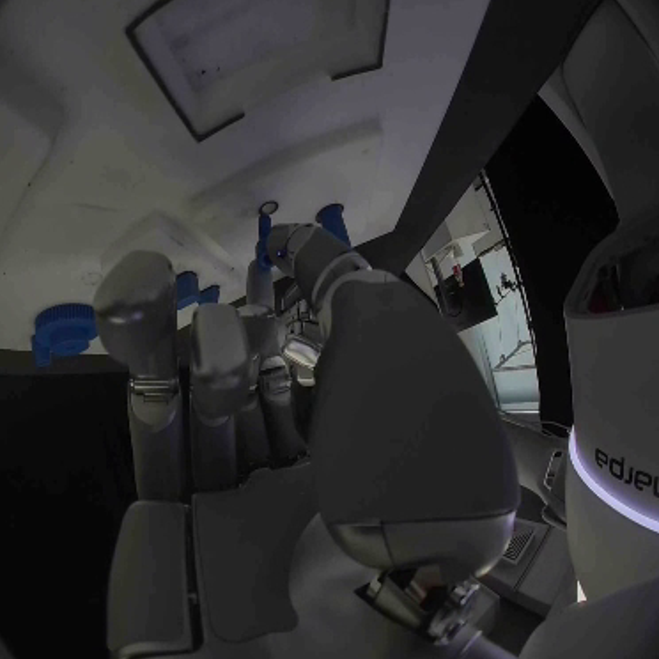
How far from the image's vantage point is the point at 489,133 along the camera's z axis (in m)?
0.14

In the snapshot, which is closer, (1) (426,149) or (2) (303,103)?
(2) (303,103)

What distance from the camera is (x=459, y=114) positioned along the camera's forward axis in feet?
0.39

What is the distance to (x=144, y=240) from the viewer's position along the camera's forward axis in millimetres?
107

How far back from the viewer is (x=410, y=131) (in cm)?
12.3

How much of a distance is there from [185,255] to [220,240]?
2.6cm

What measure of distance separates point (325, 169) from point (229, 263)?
0.331 ft

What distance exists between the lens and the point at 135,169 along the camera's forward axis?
0.07 m

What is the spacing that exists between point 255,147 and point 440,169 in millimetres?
158

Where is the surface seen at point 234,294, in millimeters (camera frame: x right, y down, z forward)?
(-103, -30, 244)

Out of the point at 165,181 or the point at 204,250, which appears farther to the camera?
the point at 204,250

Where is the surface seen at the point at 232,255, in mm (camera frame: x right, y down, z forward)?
(-74, -45, 169)

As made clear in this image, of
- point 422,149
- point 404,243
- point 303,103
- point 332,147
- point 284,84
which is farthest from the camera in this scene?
point 404,243

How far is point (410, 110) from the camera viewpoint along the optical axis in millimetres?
107

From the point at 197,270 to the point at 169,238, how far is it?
45 mm

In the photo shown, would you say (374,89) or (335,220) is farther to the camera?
(335,220)

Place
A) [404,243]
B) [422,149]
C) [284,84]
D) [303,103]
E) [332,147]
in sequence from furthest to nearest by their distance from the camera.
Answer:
1. [404,243]
2. [422,149]
3. [332,147]
4. [303,103]
5. [284,84]

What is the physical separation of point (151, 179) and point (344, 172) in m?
0.10

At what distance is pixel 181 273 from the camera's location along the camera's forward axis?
0.15m

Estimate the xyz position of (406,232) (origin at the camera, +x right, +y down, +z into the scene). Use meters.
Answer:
(0.101, -0.100, 0.291)

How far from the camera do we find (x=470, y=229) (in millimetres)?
1337

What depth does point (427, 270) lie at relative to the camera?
1.53 meters
